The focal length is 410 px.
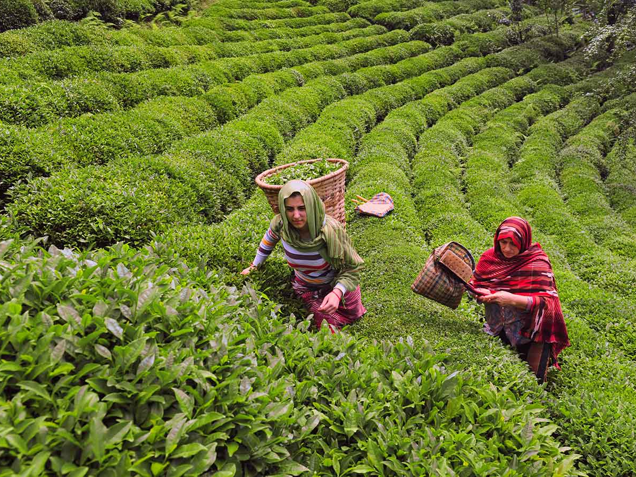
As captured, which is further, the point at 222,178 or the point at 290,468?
the point at 222,178

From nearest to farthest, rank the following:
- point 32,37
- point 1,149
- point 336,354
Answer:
point 336,354
point 1,149
point 32,37

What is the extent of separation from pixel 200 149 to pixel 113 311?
247 inches

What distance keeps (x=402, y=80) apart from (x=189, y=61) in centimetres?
1029

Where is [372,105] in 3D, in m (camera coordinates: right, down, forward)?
(2.00, -4.90, 15.18)

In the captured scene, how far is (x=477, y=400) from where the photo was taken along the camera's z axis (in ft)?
10.3

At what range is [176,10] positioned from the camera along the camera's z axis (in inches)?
808

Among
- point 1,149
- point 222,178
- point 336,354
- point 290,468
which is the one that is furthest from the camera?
point 222,178

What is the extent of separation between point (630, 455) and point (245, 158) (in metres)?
7.68

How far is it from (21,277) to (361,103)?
45.1ft

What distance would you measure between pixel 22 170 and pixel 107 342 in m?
4.93

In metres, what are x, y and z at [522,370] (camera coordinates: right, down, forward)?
(2.00, 1.29, 4.06)

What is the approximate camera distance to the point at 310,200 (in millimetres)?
3898

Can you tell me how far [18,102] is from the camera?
7331mm

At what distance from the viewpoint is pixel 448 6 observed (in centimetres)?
3170

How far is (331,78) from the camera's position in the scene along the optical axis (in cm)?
1662

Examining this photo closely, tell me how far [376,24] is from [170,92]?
68.6ft

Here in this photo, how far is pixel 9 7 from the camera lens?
1226 cm

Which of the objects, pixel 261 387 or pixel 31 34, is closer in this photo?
pixel 261 387

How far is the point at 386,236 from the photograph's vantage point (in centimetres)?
707

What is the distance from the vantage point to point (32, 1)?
13.0 meters

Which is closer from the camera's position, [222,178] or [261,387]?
[261,387]

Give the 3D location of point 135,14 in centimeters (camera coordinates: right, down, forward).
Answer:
(-828, -1018, 1868)
